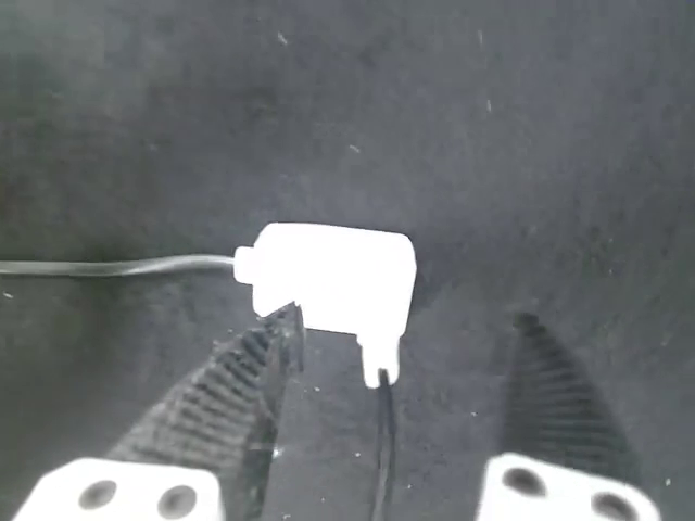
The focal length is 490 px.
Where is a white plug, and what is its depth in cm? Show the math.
Pixel: (349, 276)
Edge pixels: (253, 288), (407, 314)
Apparent size = √((407 − 253)² + (314 − 288)²) = 156 px
Real size ≈ 5.2 cm
Depth = focal length × real size / apparent size = 490 × 5.2 / 156 = 16.3 cm
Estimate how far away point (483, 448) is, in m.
0.189
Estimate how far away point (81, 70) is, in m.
0.149
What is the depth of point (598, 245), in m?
0.163
